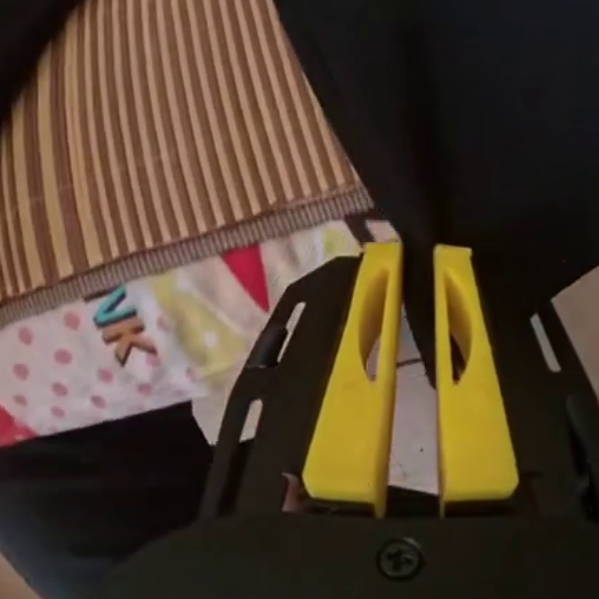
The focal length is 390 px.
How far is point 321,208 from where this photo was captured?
0.783ft

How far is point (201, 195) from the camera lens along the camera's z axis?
227mm

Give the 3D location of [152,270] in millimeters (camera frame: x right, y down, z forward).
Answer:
(-90, -16, 235)

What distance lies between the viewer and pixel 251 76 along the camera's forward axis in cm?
22.2

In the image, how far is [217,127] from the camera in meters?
0.223

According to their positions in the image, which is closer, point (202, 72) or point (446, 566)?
point (446, 566)

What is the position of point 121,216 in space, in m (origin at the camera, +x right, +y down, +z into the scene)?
(-0.109, -0.045, 0.224)

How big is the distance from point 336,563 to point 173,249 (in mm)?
210

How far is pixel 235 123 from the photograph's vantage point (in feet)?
0.732

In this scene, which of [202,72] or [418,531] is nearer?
[418,531]

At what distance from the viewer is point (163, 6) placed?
8.39 inches

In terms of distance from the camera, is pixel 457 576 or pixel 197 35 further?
pixel 197 35

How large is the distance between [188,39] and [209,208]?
0.368 ft

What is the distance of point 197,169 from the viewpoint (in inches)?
8.88

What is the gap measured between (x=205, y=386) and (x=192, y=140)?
0.151 metres

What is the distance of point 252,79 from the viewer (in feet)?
0.726

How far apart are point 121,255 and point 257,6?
0.589 ft

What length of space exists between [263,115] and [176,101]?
56mm

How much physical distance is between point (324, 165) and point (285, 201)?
0.032 meters

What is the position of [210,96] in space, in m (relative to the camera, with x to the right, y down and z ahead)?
(-0.061, -0.121, 0.222)

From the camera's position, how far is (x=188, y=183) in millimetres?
224
